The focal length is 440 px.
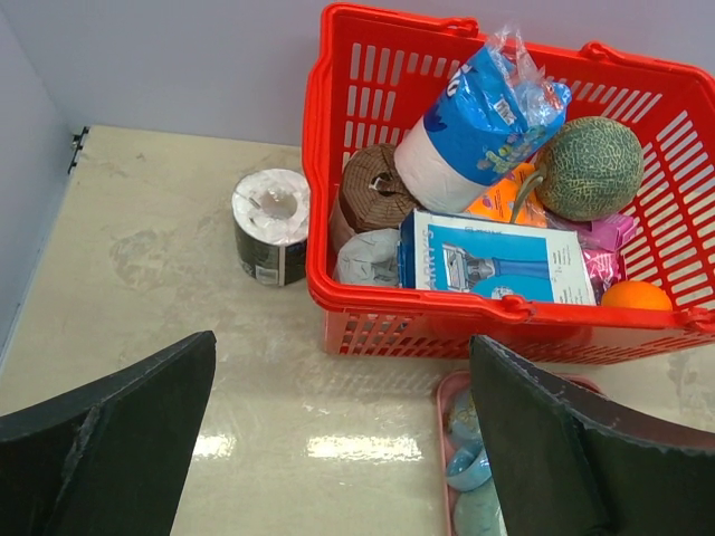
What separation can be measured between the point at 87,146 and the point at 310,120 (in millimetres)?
403

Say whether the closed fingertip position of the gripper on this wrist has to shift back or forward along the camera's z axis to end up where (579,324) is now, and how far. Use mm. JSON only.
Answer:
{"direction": "forward", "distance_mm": 175}

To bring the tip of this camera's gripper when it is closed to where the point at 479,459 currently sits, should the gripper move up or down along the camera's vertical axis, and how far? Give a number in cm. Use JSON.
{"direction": "down", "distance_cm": 14.6}

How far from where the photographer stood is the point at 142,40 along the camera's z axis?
490mm

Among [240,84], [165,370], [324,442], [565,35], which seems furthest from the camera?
[240,84]

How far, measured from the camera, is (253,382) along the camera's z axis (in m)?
0.478

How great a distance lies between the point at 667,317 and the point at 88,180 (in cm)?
64.6

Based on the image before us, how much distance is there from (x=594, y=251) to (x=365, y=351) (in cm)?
30.7

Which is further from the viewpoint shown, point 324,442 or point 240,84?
point 240,84

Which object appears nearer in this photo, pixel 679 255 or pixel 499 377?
pixel 499 377

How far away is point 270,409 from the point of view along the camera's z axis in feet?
1.538

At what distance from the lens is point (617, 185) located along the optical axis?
0.470 metres

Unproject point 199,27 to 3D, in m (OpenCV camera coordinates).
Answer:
(-0.184, -0.271, 0.478)

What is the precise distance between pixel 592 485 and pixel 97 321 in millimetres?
526

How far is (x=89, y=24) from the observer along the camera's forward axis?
0.471m

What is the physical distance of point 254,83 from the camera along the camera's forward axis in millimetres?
546

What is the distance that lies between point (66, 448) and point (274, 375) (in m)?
0.425

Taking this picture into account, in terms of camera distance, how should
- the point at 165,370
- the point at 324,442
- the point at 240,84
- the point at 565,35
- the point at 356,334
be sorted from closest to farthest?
the point at 165,370, the point at 356,334, the point at 324,442, the point at 565,35, the point at 240,84

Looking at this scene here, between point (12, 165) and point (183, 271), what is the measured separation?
21.4cm

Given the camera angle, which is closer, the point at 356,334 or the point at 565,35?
the point at 356,334

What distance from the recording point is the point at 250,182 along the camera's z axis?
47.2 centimetres

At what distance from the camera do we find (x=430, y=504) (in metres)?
0.454

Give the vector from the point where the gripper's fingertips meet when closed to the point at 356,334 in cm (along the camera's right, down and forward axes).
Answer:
(0.1, 3.4, 25.6)

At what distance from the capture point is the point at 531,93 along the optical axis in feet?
1.356

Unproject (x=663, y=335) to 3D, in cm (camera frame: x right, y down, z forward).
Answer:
(27.7, 6.0, 40.0)

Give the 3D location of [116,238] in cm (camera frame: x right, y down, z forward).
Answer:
(-30.1, -4.0, 52.5)

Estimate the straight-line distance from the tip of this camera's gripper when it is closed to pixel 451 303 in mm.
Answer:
159
